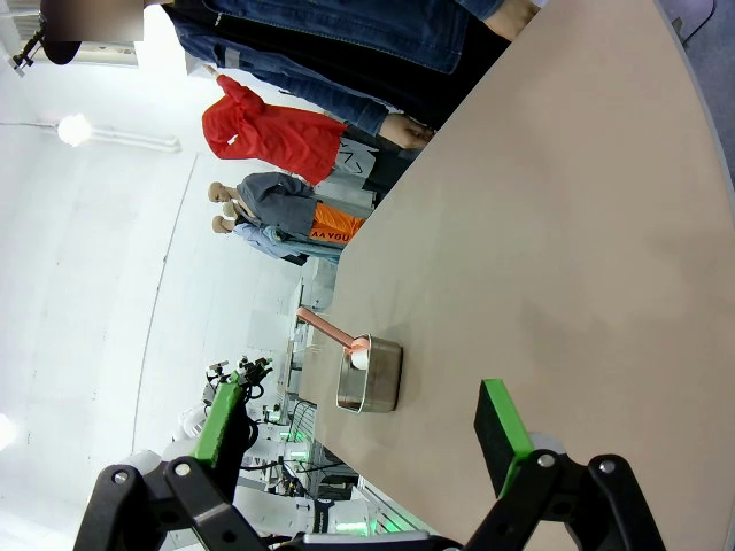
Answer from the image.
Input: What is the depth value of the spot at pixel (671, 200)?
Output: About 21.7 cm
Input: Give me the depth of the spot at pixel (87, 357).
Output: About 377.5 cm
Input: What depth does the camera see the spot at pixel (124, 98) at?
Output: About 363.5 cm
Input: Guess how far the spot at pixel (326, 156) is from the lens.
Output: About 251.9 cm
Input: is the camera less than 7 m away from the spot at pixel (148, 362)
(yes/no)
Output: Yes
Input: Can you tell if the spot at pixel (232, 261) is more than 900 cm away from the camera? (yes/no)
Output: No
